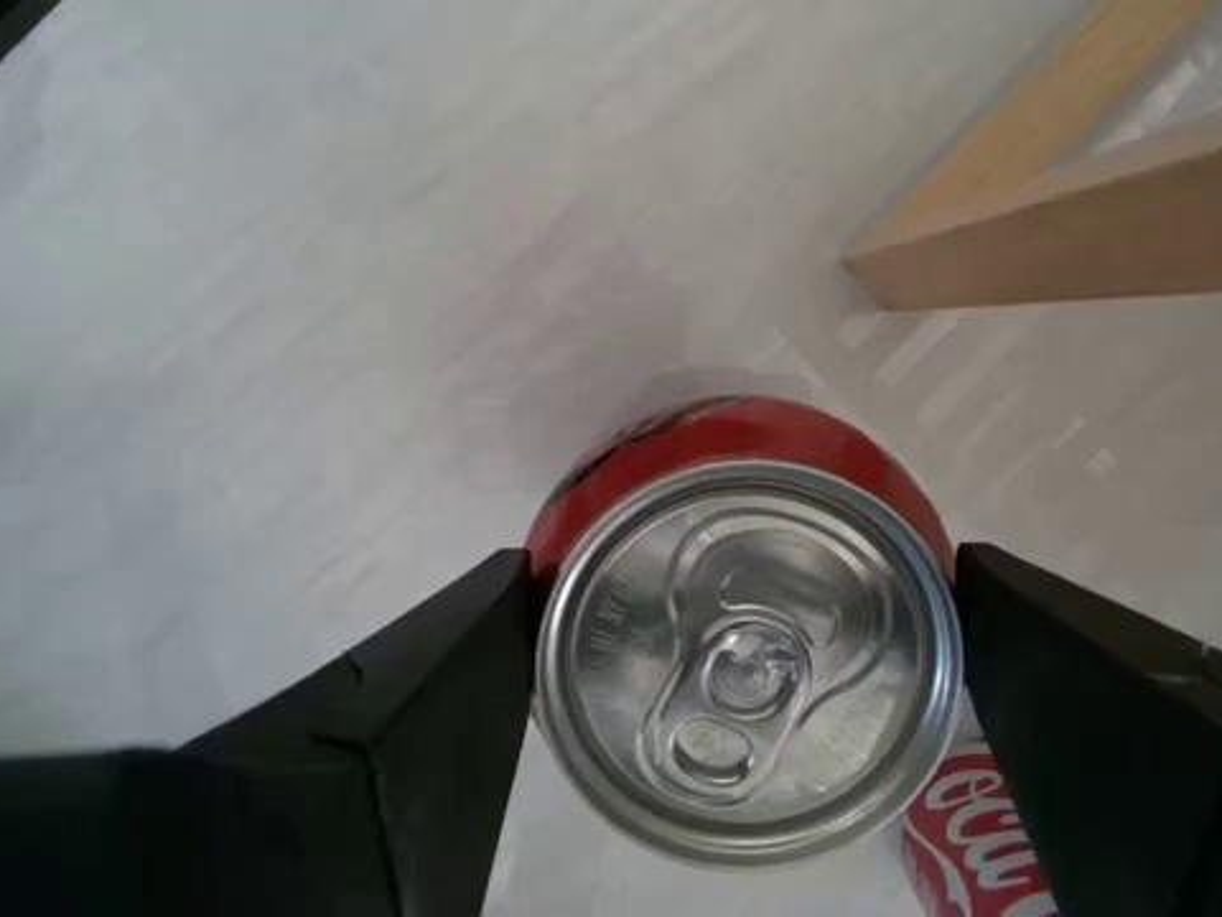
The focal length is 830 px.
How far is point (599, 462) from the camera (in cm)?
10.8
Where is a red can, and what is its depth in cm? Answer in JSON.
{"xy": [731, 429], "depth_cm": 10.2}
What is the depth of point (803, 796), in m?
0.10
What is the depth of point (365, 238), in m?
0.21
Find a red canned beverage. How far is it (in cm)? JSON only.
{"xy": [968, 854], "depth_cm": 20.0}
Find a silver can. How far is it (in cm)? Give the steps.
Pixel: (749, 653)
Opposite edges: (749, 462), (749, 864)
Size in the image = 864 - 462 = 402 px
Actual size: about 5.2 cm
Depth = focal length * actual size / size in the image = 830 * 5.2 / 402 = 10.7 cm
